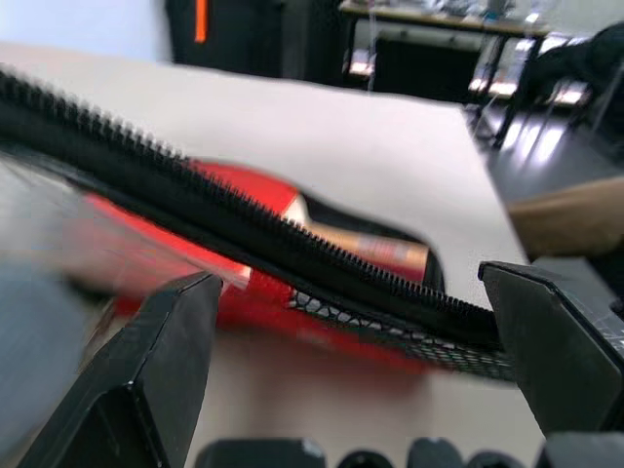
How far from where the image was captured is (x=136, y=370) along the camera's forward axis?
6.0 centimetres

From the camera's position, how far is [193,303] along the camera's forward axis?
85 mm

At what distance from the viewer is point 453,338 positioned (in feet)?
0.374

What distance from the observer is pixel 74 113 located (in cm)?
8.2

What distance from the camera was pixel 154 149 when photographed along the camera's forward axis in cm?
8.6

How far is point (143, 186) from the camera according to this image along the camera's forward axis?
0.087 metres

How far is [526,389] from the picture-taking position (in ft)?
0.275

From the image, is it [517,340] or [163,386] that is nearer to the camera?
[163,386]

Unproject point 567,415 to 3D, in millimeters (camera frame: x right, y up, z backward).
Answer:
(45, -32, -70)

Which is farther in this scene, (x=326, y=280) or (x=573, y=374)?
(x=326, y=280)

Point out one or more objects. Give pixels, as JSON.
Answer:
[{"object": "zip band", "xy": [243, 244]}]

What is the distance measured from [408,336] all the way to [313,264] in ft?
0.138

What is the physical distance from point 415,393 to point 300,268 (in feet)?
0.362

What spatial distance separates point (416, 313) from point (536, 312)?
0.031 meters

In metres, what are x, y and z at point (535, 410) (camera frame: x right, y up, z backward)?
(0.046, -0.036, -0.080)

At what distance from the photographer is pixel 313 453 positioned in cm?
5.4

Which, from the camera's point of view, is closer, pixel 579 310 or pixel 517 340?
pixel 579 310

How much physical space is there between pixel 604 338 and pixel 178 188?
0.084 m
